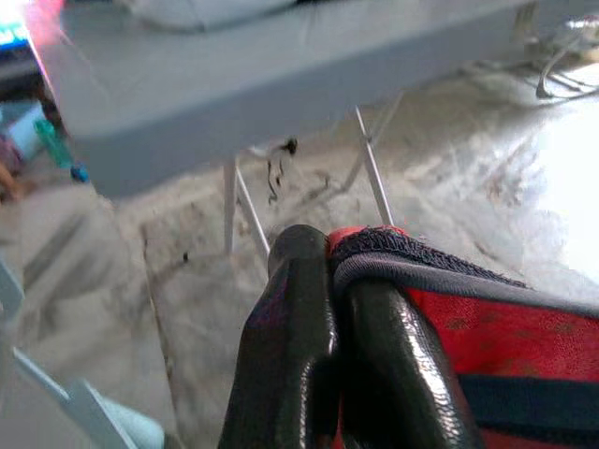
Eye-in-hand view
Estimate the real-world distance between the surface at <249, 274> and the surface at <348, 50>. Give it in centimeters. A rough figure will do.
Straight line: 81 centimetres.
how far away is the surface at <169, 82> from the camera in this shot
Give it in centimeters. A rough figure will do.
It's about 25 centimetres away.
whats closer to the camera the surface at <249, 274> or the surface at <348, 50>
The surface at <348, 50>.
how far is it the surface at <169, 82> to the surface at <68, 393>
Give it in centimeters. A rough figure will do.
roughly 52 centimetres
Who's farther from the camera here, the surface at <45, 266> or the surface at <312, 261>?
I'd go with the surface at <45, 266>.
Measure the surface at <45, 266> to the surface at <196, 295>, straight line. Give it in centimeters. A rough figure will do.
About 49 centimetres apart.
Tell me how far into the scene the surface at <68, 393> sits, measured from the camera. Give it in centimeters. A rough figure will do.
The depth is 55 centimetres.
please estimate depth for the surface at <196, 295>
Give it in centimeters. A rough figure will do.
Roughly 99 centimetres.
